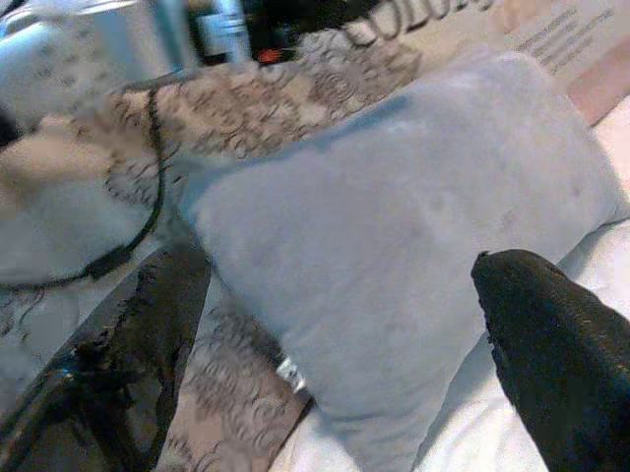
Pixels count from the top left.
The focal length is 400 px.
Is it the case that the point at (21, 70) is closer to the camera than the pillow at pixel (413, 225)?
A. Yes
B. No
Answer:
A. Yes
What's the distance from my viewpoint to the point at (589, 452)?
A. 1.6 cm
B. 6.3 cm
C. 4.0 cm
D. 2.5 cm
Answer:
B. 6.3 cm
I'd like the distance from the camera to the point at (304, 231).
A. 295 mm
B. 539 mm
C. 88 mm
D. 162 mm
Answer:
A. 295 mm
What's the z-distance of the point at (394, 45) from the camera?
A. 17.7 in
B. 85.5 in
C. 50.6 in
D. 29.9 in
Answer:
A. 17.7 in
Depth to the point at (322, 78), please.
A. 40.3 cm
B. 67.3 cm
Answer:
A. 40.3 cm
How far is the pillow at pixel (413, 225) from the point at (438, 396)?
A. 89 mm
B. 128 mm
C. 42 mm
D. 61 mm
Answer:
B. 128 mm
